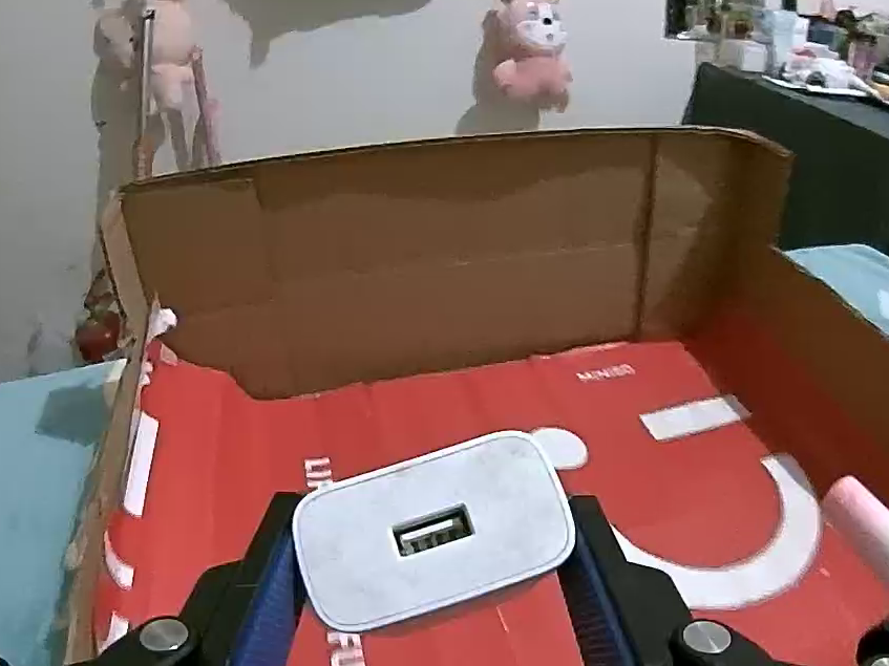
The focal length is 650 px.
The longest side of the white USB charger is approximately two inches.
